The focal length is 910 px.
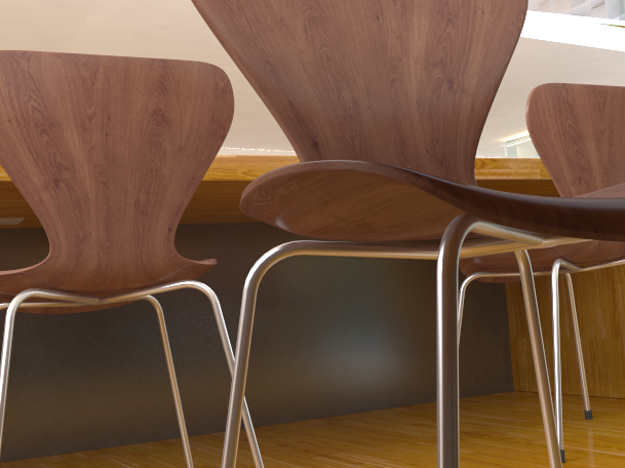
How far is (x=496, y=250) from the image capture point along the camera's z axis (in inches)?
27.2

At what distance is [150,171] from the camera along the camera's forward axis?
135cm

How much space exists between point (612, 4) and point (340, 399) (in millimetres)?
9275

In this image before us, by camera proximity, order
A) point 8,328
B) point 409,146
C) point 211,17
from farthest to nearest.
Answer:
point 8,328 > point 409,146 > point 211,17

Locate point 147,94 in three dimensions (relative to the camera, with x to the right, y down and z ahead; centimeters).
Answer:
(-24, -20, 134)

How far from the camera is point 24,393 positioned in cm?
220

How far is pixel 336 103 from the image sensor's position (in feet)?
2.74

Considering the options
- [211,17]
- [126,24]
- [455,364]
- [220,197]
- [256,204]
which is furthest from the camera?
[126,24]

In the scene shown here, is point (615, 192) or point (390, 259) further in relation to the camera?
point (390, 259)

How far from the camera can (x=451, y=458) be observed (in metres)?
0.48

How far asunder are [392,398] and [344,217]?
82.1 inches

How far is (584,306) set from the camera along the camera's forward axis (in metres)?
2.56

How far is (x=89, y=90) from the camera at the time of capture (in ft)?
4.26

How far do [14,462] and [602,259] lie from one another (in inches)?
55.6

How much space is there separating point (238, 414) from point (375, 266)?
192 cm

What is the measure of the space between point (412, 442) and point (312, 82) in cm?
130

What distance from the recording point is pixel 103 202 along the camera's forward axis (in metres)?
1.32

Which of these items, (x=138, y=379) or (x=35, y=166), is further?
(x=138, y=379)

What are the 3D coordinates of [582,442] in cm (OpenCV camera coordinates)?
(54, 42, 180)

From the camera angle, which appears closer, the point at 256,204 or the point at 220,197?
the point at 256,204

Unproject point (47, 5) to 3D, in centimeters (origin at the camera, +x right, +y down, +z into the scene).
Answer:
(-196, -169, 682)

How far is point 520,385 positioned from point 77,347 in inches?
53.7

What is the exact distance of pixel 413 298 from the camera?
2.71m
